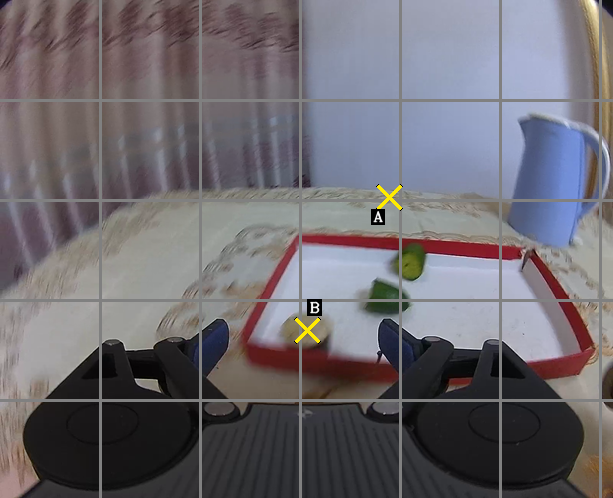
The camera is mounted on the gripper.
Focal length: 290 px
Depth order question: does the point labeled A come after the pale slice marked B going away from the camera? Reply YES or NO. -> YES
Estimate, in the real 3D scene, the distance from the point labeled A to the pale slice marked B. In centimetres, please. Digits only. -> 45.5
